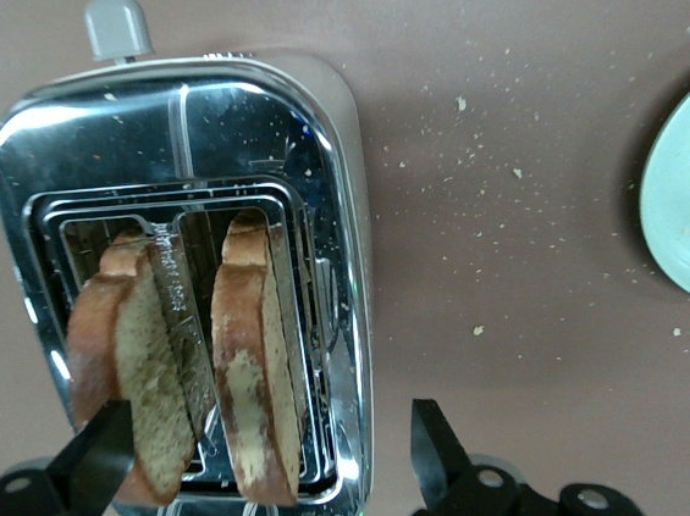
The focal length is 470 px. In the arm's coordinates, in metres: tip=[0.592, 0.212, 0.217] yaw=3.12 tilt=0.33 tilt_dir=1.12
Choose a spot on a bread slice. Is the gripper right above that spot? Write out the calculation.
Bread slice: pixel (121, 359)
Where the gripper would land: (273, 409)
Gap right in the image ≈ -0.053 m
Gap up in the image ≈ 0.016 m
Image right, in the arm's axes = (cos(yaw), sin(yaw)) = (cos(3.12), sin(3.12)) = (-1.000, 0.022)
Image up, in the arm's axes = (-sin(yaw), cos(yaw)) = (-0.022, -1.000)
Move = gap right × image right + gap up × image up = -0.053 × (-1.000, 0.022) + 0.016 × (-0.022, -1.000) = (0.053, -0.017) m
Target = tip + move = (0.592, 0.212) + (0.053, -0.017) = (0.645, 0.195) m
Length of the move = √(0.053² + (-0.017)²) = 0.056 m
Lined up (within 0.02 m)? 0.056 ≥ 0.02, so no
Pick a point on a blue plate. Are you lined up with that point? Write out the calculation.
Blue plate: pixel (667, 173)
Where the gripper would land: (273, 409)
Gap right in the image ≈ 0.232 m
Gap up in the image ≈ 0.029 m
Image right, in the arm's axes = (cos(yaw), sin(yaw)) = (cos(3.12), sin(3.12)) = (-1.000, 0.022)
Image up, in the arm's axes = (-sin(yaw), cos(yaw)) = (-0.022, -1.000)
Move = gap right × image right + gap up × image up = 0.232 × (-1.000, 0.022) + 0.029 × (-0.022, -1.000) = (-0.233, -0.024) m
Target = tip + move = (0.592, 0.212) + (-0.233, -0.024) = (0.359, 0.188) m
Length of the move = √((-0.233)² + (-0.024)²) = 0.234 m
Lined up (within 0.02 m)? 0.234 ≥ 0.02, so no
